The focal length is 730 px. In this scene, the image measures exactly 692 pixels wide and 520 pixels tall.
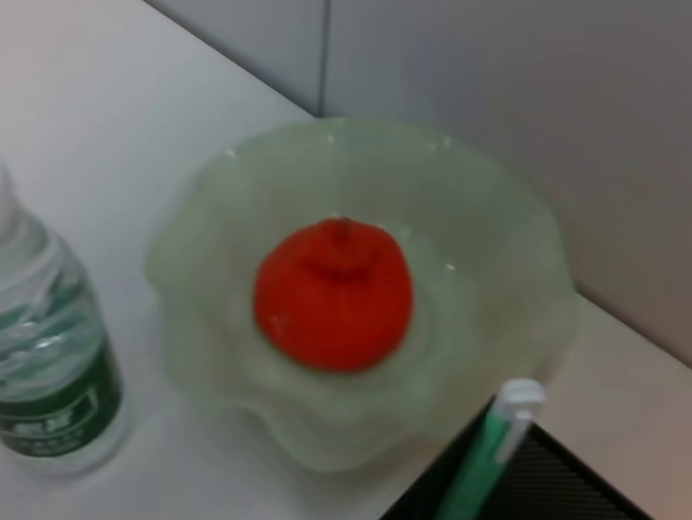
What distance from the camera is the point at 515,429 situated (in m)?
0.253

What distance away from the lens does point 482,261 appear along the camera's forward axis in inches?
16.68

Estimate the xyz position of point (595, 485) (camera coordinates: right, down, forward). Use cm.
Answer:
(8.7, 7.8, 26.0)

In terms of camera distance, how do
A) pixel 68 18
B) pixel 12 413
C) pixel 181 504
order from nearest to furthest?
pixel 12 413 → pixel 181 504 → pixel 68 18

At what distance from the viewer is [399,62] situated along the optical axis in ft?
1.464

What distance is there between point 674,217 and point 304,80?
26.5 centimetres

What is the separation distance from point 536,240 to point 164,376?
21.2 centimetres

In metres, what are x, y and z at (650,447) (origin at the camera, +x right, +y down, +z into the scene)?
(0.156, 0.097, 0.385)

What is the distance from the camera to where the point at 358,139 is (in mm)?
440

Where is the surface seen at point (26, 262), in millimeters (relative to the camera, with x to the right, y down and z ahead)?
(-110, 1, 255)

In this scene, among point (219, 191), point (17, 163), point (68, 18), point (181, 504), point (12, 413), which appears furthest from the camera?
point (68, 18)

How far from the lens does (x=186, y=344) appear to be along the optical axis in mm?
358

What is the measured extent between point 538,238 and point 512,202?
0.093 ft

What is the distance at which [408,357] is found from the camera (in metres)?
0.403

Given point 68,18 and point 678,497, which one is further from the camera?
point 68,18

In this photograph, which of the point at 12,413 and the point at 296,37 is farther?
the point at 296,37

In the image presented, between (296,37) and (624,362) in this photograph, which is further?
(296,37)

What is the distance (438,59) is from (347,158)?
0.254 ft

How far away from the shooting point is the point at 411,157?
1.444 feet

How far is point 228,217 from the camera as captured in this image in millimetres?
409

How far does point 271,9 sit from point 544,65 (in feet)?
0.678

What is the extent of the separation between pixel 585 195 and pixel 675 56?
0.098 m

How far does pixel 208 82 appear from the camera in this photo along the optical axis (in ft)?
1.774
